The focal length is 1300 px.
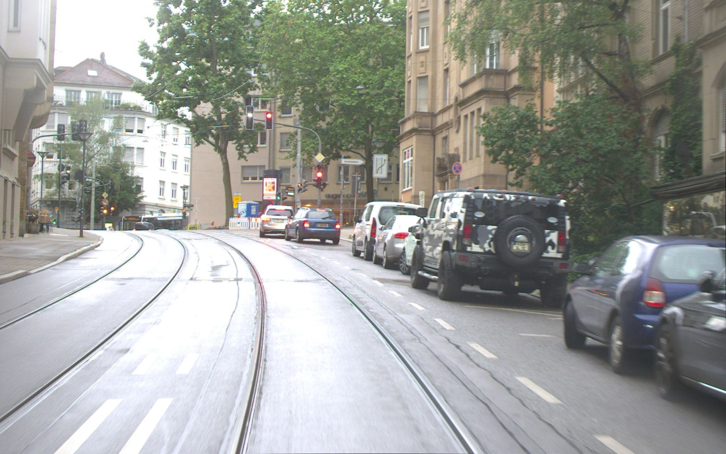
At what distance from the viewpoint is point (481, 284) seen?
2209cm

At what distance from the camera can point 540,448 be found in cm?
835

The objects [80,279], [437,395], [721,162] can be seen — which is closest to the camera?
[437,395]

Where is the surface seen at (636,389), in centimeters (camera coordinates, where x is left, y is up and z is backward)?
(-243, -146, -1139)

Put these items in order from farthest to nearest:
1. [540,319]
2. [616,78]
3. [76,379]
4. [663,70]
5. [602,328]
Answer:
[663,70] → [616,78] → [540,319] → [602,328] → [76,379]

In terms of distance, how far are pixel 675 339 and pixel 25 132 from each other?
1471 inches

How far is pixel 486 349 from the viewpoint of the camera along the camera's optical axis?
14103 mm

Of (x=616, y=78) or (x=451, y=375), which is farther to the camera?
(x=616, y=78)

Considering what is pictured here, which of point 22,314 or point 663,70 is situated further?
point 663,70

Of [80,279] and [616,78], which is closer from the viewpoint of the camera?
[80,279]

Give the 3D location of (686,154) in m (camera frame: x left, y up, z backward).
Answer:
(-8.22, 1.69, -32.72)

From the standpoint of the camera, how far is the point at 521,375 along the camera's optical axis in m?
12.0

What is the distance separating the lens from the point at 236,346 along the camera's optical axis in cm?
1361

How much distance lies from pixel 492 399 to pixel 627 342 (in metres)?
2.48

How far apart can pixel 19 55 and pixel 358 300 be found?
25.0 meters

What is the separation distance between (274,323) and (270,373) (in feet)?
15.4

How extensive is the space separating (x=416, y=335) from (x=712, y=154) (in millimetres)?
18560

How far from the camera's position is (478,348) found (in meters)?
14.2

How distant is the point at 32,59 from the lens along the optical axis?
41907 millimetres

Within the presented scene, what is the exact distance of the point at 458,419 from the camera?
9137 mm

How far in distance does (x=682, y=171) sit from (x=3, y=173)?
2046 centimetres

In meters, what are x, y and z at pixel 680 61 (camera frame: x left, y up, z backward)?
(-8.45, 4.23, -34.22)

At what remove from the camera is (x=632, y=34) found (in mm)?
29903
